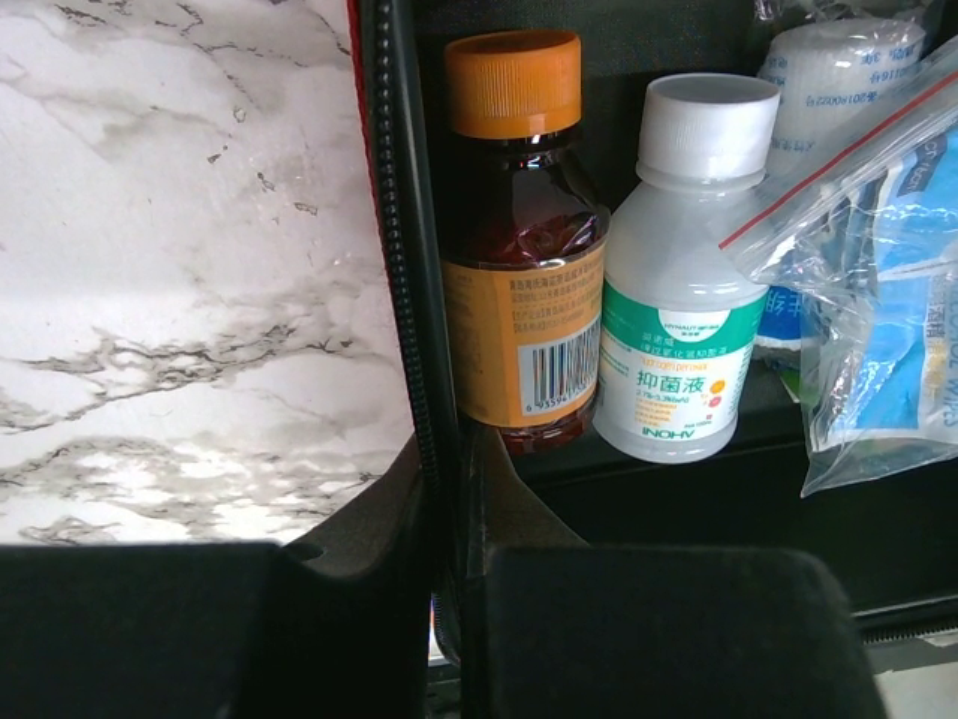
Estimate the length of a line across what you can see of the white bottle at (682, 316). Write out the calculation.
Physical size ≈ 10.3 cm
Edges: (673, 461), (698, 74)
Size in pixels = √((698 − 673)² + (461 − 74)²) = 388 px
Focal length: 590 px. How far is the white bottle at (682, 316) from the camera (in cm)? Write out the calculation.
Depth = focal length × physical size / size in pixels = 590 × 10.3 / 388 = 15.7 cm
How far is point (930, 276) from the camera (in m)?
0.14
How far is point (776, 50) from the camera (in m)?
0.14
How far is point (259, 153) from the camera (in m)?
0.15
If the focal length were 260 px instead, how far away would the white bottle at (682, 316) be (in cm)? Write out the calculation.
Depth = focal length × physical size / size in pixels = 260 × 10.3 / 388 = 6.9 cm
